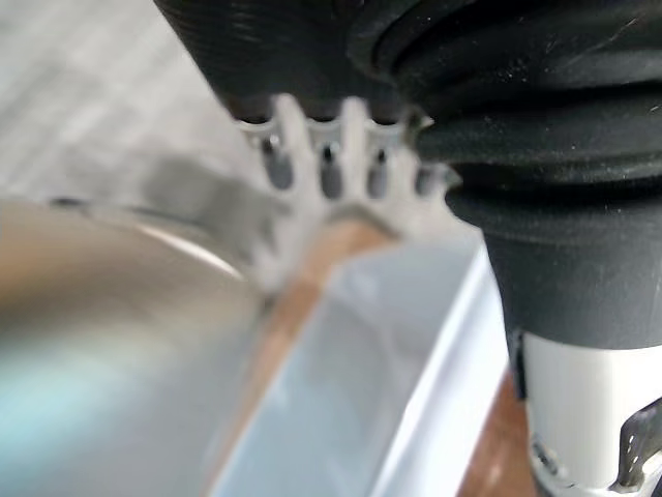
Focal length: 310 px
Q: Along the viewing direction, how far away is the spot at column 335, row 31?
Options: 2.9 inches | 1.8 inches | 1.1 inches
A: 2.9 inches
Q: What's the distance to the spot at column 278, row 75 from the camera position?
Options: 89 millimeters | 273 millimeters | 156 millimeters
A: 89 millimeters
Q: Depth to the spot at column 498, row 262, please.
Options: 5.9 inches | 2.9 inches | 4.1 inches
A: 2.9 inches
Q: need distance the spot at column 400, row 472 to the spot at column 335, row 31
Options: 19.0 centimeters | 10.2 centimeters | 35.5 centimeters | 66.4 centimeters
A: 19.0 centimeters
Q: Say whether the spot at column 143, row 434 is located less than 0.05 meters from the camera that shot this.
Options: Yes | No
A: No
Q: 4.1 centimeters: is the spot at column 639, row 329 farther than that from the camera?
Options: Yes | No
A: Yes
